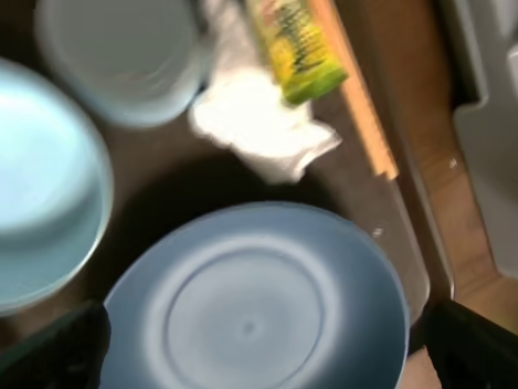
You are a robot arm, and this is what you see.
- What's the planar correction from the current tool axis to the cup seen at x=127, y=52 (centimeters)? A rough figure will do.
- Left: 5 centimeters, up: 6 centimeters.
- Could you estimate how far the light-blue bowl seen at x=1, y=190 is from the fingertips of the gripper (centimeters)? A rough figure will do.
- Approx. 20 centimeters.
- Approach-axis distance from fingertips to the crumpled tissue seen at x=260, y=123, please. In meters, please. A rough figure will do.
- Approx. 0.15 meters.
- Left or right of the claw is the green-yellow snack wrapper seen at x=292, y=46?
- Right.
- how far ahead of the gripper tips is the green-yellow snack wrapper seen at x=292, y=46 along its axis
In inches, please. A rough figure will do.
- Approx. 7 inches.
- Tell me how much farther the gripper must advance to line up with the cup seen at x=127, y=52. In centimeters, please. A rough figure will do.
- Approx. 8 centimeters.
